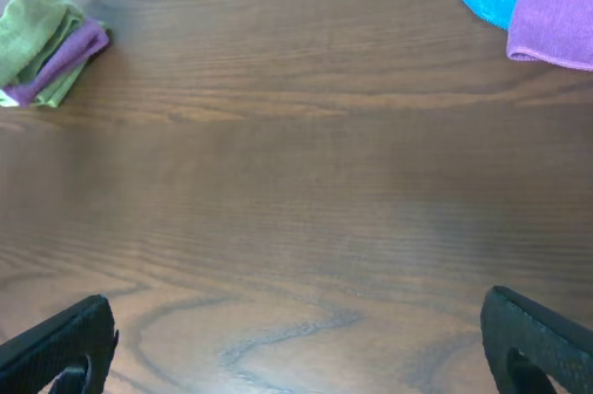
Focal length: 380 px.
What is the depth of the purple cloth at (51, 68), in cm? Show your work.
True span ≈ 14.6 cm
Opposite edges: (15, 99), (102, 27)
Span in pixels = √((102 − 15)² + (99 − 27)²) = 113 px
Depth = focal length × true span ÷ span in pixels = 380 × 14.6 ÷ 113 = 49.1 cm
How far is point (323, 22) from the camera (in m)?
0.42
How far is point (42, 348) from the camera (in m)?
0.07
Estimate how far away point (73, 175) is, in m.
0.45
